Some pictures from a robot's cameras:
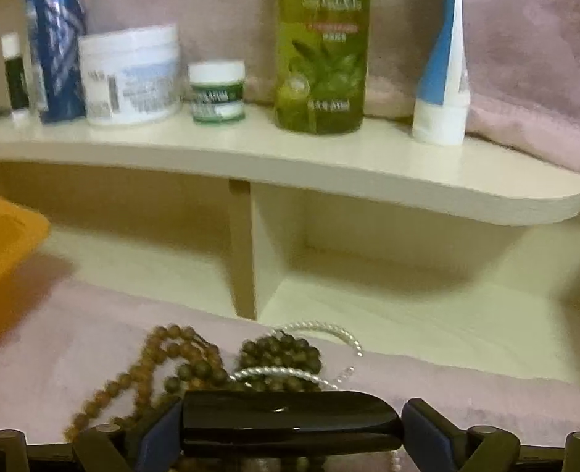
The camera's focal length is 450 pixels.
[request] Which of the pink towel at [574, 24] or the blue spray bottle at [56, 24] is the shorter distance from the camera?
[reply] pink towel
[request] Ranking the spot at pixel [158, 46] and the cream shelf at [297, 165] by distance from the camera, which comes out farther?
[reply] spot at pixel [158, 46]
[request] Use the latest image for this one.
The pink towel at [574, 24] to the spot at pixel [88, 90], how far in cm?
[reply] 27.4
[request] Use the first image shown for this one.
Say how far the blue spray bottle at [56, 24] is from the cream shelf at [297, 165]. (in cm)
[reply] 19.5
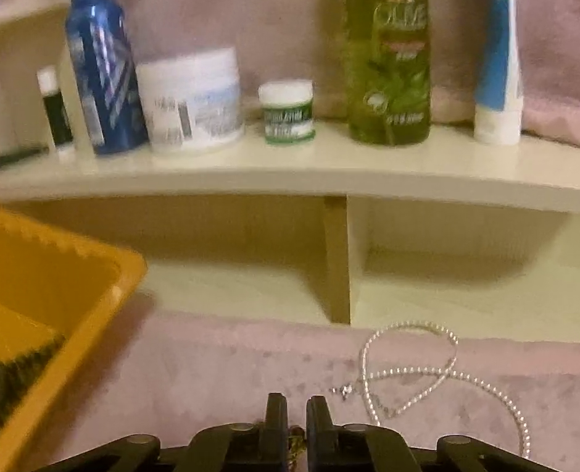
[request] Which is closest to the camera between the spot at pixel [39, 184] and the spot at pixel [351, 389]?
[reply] spot at pixel [351, 389]
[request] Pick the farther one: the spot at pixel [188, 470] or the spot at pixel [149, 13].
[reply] spot at pixel [149, 13]
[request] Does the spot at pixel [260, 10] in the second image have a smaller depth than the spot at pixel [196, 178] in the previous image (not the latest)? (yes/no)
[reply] yes
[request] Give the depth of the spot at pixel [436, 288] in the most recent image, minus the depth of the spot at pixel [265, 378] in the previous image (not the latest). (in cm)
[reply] 9.6
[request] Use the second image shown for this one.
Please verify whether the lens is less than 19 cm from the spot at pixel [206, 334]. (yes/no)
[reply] no
